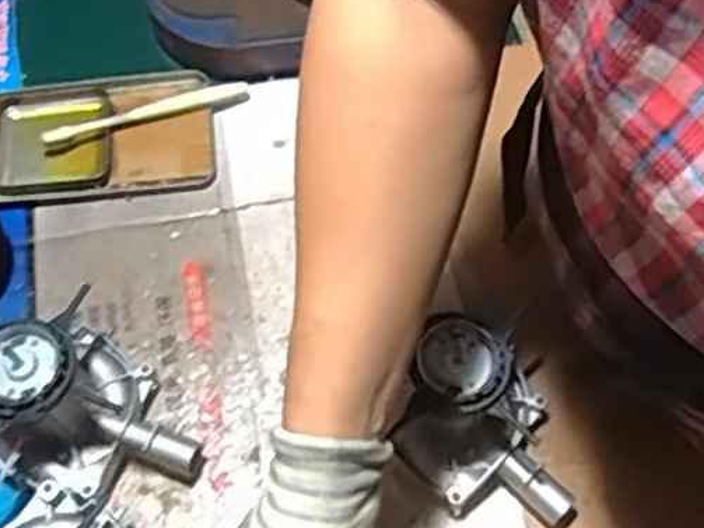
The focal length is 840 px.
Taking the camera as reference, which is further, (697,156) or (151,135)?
(151,135)

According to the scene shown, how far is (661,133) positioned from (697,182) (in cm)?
1.7

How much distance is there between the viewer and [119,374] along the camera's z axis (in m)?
0.59

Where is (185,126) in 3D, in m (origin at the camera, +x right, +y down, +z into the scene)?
(-0.144, -0.118, 0.725)

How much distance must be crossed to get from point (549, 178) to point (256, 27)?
0.39 meters

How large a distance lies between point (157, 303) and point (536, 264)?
0.30 m

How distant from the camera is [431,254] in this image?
380 millimetres

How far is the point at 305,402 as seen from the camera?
14.90 inches

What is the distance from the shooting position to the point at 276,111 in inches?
28.77

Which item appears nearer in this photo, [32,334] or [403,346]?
[403,346]

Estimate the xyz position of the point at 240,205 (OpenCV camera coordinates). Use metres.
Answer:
(-0.092, -0.048, 0.692)

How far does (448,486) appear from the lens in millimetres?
546

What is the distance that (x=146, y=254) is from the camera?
0.67 m

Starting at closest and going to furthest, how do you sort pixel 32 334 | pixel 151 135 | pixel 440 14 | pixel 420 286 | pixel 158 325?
pixel 440 14 → pixel 420 286 → pixel 32 334 → pixel 158 325 → pixel 151 135

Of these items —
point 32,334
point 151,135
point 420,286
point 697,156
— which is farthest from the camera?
point 151,135

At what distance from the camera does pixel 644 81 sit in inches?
9.11

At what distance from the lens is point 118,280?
25.74 inches

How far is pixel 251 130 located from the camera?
2.373 feet

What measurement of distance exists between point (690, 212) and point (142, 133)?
1.844 feet

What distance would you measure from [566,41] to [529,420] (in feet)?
1.21

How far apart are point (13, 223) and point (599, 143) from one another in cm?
54.9

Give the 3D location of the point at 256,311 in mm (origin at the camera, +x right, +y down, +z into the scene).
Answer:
(-73, 37, 642)

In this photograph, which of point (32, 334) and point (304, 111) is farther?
point (32, 334)
